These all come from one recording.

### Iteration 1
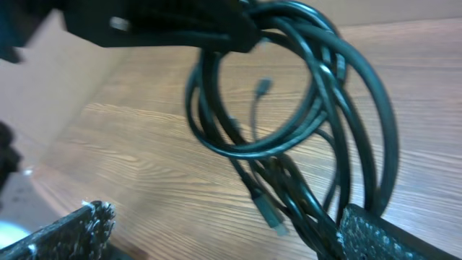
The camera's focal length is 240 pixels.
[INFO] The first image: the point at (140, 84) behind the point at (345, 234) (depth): 79.6 cm

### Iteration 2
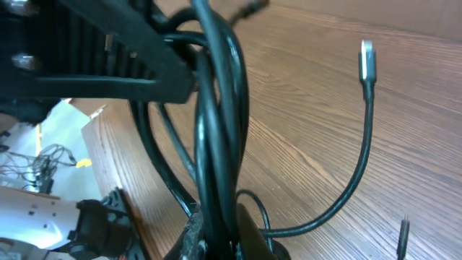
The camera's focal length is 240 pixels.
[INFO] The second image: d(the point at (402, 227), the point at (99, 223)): 48.8 cm
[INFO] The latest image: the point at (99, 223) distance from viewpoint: 40.8 cm
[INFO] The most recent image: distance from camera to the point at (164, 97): 10.0 cm
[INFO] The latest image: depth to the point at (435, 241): 31.9 cm
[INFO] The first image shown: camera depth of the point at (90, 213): 8.0 cm
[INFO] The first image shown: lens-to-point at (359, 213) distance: 8.4 cm
